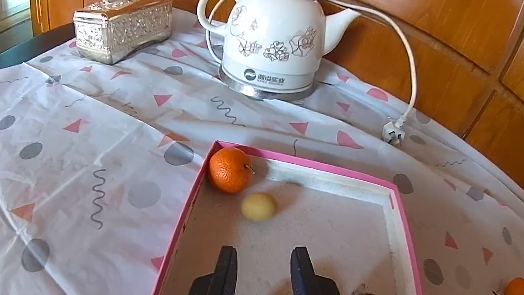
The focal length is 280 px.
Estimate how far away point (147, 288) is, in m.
0.169
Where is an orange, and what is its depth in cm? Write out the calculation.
Pixel: (230, 172)
Edges: (230, 147), (230, 193)
Apparent span = 193 - 147 = 46 px
Physical span ≈ 3.7 cm
Distance from the camera = focal length · physical span / apparent span = 280 · 3.7 / 46 = 22.5 cm
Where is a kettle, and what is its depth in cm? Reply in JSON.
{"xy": [277, 32], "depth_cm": 30.8}
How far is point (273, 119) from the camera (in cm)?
33.2
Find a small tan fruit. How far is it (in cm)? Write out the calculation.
Pixel: (258, 206)
Edges: (241, 209), (277, 204)
Apparent span = √((277 - 241)² + (209 - 204)²) = 36 px
Physical span ≈ 3.0 cm
Distance from the camera = focal length · physical span / apparent span = 280 · 3.0 / 36 = 23.3 cm
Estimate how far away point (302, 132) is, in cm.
32.4
